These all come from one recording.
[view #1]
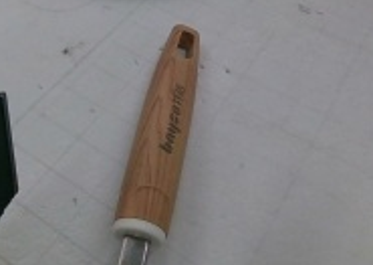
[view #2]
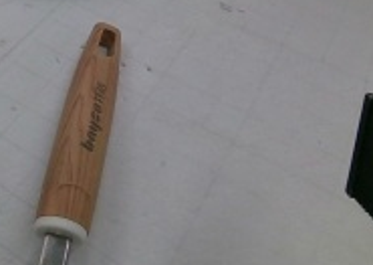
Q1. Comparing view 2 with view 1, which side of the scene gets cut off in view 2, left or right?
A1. left

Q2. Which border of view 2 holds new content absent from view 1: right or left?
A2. right

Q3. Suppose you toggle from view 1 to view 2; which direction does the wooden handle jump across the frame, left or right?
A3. left

